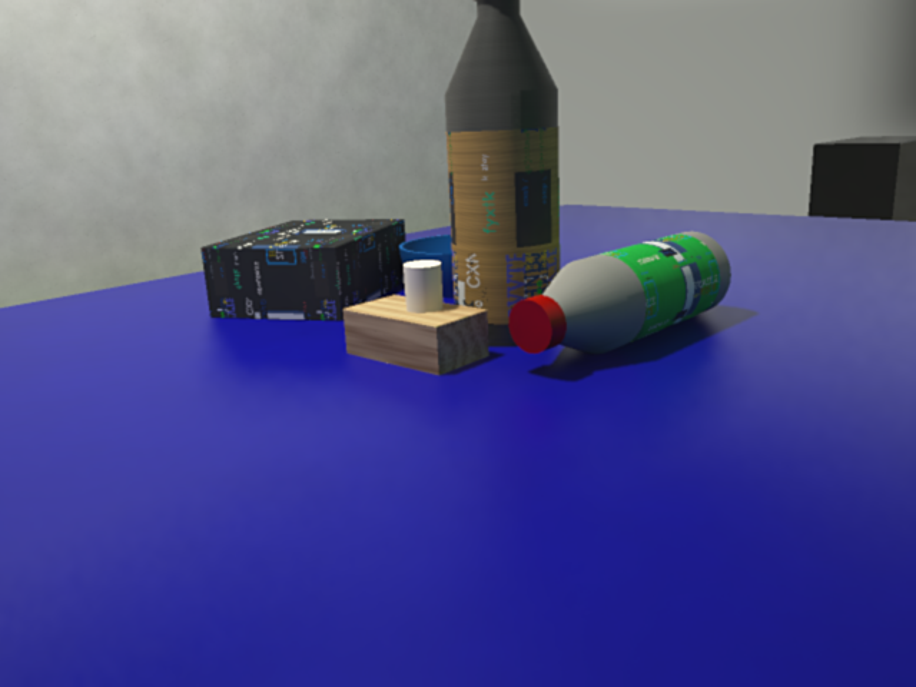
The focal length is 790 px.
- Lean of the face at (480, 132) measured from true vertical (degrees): 1
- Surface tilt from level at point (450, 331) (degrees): 89
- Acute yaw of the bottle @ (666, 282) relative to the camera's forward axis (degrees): 45
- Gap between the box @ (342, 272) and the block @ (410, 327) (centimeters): 6.6
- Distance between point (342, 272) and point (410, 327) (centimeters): 14.1
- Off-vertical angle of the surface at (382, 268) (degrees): 0
